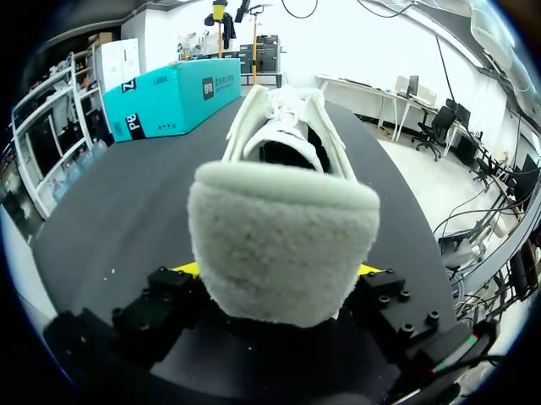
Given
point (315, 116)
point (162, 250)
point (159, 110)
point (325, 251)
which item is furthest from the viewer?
point (159, 110)

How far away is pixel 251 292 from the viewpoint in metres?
0.054

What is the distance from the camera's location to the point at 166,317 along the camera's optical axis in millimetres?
45

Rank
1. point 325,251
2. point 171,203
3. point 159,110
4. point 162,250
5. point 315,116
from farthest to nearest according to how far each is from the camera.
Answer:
1. point 159,110
2. point 171,203
3. point 162,250
4. point 315,116
5. point 325,251

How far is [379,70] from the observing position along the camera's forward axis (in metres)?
2.038

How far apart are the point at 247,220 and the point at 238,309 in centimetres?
3.9

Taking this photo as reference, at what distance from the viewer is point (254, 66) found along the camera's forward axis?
6.260ft

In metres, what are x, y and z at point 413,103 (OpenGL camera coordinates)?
(2.144, 1.464, -1.814)

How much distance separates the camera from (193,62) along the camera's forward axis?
0.263 m

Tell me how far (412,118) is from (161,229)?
12.474ft

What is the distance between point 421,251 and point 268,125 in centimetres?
19.8

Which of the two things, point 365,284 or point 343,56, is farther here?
point 343,56

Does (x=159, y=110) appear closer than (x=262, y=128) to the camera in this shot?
No

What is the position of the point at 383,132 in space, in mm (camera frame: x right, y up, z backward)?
(1839, 1107, -2467)

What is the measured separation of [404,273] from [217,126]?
404 millimetres

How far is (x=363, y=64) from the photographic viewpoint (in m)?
2.042

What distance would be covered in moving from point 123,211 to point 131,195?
0.100ft

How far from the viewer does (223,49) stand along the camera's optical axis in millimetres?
1810

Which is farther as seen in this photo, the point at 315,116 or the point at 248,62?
the point at 248,62

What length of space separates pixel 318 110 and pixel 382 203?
149 mm

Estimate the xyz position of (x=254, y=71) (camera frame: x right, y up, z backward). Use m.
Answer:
(-0.268, 1.710, -1.945)

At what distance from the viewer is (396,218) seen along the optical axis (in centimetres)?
17.3

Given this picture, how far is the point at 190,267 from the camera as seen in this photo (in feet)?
0.270
